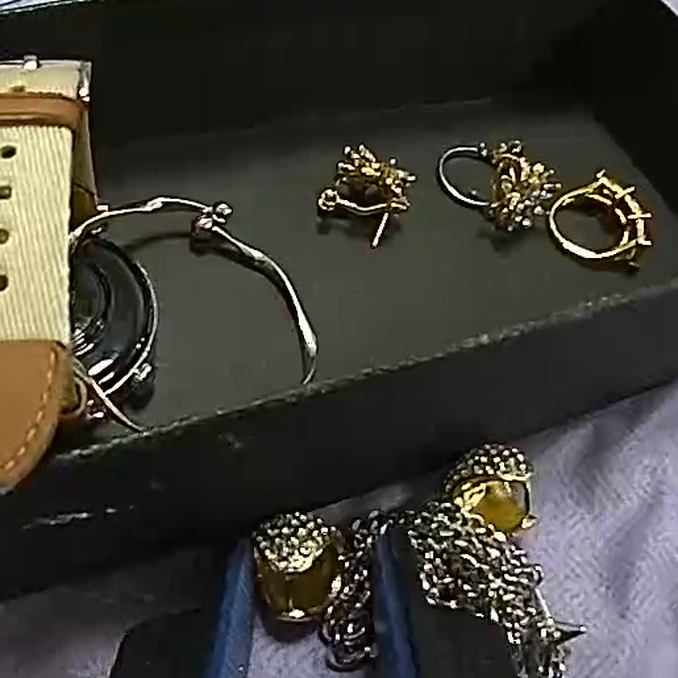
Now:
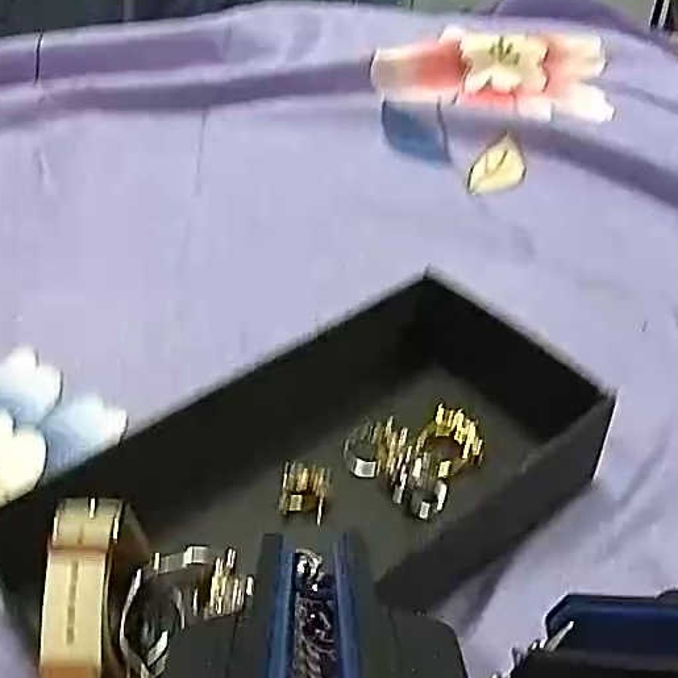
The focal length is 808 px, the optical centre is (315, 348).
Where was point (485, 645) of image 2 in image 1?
[574, 535]
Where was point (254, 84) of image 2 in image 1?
out of view
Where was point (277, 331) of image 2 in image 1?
out of view
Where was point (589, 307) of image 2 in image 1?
out of view
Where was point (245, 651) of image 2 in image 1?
on the gripper
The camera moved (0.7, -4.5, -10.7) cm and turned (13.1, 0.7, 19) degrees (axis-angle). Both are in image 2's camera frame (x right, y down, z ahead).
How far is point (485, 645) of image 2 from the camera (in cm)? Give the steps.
In image 1: (574, 535)
Lens distortion: too large to triangulate
Depth by eye ~ 23.8 cm
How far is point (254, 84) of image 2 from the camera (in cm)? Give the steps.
In image 1: out of view, so can't triangulate
Depth by eye ~ 49.3 cm
